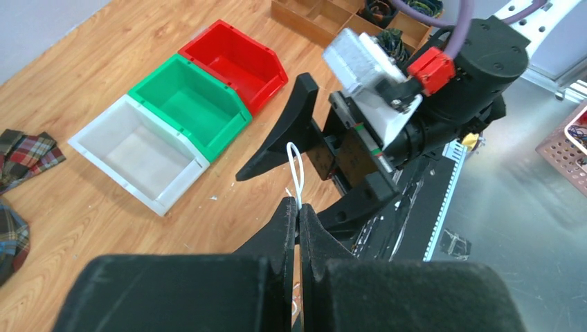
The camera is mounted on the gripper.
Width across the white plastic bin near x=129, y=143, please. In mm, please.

about 119 millimetres

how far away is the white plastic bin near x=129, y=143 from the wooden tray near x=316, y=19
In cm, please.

about 51.8 centimetres

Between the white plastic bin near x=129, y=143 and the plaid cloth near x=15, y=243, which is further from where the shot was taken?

the white plastic bin

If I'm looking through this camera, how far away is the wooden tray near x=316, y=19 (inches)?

about 29.0 inches

